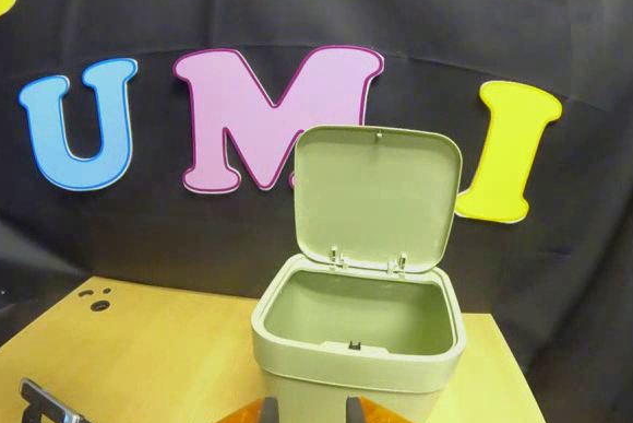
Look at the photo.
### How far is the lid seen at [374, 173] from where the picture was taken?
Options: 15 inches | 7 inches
15 inches

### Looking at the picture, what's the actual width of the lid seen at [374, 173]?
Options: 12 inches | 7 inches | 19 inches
7 inches

